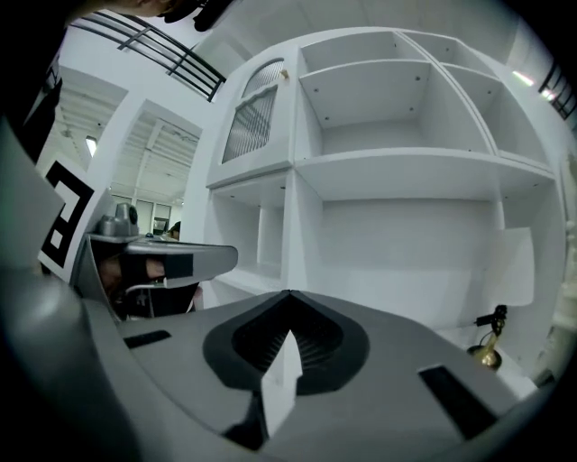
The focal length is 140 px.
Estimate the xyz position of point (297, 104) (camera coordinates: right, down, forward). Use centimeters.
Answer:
(1.5, -29.7, 26.1)

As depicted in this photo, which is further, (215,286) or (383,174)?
(215,286)

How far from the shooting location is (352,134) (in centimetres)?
42.7

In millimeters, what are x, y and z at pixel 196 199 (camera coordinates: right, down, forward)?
(-790, -232, 994)

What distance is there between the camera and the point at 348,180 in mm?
282

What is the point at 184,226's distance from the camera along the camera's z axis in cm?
108.9

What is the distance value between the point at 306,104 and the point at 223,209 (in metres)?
0.41

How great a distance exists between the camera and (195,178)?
107.1cm

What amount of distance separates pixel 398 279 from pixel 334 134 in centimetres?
55.1

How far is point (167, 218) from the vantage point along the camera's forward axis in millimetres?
5003

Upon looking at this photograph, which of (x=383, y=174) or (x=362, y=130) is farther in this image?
(x=362, y=130)

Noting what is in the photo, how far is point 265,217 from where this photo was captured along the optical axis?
1.890 ft

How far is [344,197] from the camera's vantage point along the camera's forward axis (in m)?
0.39

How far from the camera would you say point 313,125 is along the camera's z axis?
1.209ft

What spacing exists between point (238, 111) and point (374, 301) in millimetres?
784

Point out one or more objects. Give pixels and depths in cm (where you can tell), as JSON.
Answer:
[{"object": "white cabinet", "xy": [396, 163], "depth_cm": 18.9}, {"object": "white panel", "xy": [513, 265]}, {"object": "small brass ornament", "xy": [487, 351]}]

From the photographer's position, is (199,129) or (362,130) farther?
(199,129)

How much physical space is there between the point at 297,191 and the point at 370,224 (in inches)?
10.87
